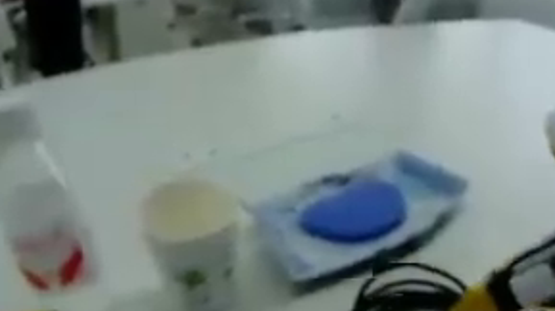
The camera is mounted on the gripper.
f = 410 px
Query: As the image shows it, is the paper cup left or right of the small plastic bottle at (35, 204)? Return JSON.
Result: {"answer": "right"}
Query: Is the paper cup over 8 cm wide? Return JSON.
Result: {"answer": false}
